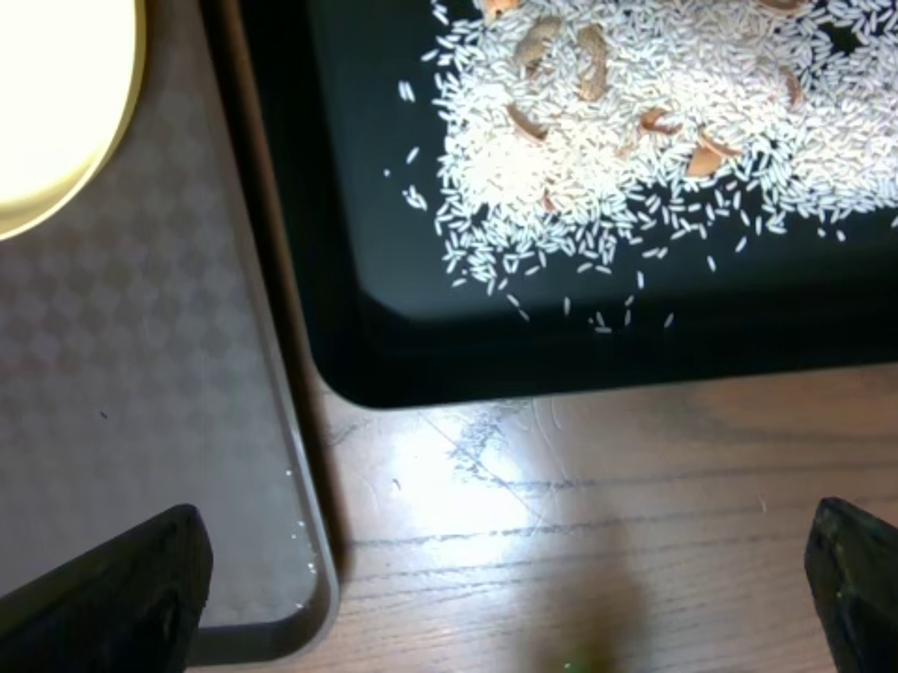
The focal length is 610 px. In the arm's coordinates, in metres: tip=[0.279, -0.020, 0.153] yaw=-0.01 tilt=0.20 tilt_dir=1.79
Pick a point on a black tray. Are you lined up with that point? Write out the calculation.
Black tray: pixel (373, 281)
Spot straight below the gripper: (515, 324)
Offset right in the image: about -0.059 m
Offset up in the image: about 0.017 m
Image right, in the arm's axes = (cos(yaw), sin(yaw)) = (cos(-0.01), sin(-0.01)) = (1.000, -0.010)
Image up, in the arm's axes = (-sin(yaw), cos(yaw)) = (0.010, 1.000)
Move = offset right * image right + offset up * image up = -0.059 * (1.000, -0.010) + 0.017 * (0.010, 1.000) = (-0.059, 0.018) m
Target = tip + move = (0.279, -0.020) + (-0.059, 0.018) = (0.220, -0.002) m
Distance to move = sqrt((-0.059)^2 + 0.018^2) = 0.062 m
Lined up (within 0.02 m)? 0.062 >= 0.02, so no
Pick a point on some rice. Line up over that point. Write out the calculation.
Rice: pixel (689, 113)
Spot straight below the gripper: (515, 324)
Offset right in the image: about 0.064 m
Offset up in the image: about 0.084 m
Image right, in the arm's axes = (cos(yaw), sin(yaw)) = (cos(-0.01), sin(-0.01)) = (1.000, -0.010)
Image up, in the arm's axes = (-sin(yaw), cos(yaw)) = (0.010, 1.000)
Move = offset right * image right + offset up * image up = 0.064 * (1.000, -0.010) + 0.084 * (0.010, 1.000) = (0.065, 0.083) m
Target = tip + move = (0.279, -0.020) + (0.065, 0.083) = (0.344, 0.063) m
Distance to move = sqrt(0.065^2 + 0.083^2) = 0.105 m
Already lined up (within 0.02 m)? 0.105 >= 0.02, so no
